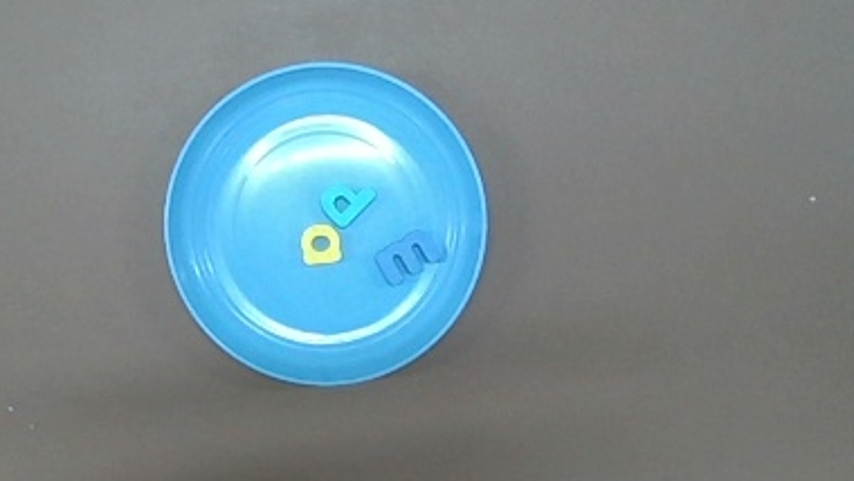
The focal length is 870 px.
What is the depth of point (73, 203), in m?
0.558
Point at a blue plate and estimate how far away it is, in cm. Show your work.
Position in the image: (326, 221)
Edges: (212, 338), (439, 110)
Apparent size = sqrt((439 - 212)^2 + (338 - 110)^2) = 322 px
True size: about 19.7 cm
Distance from the camera = focal length * true size / apparent size = 870 * 19.7 / 322 = 53.2 cm
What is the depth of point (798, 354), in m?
0.563
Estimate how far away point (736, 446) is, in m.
0.572
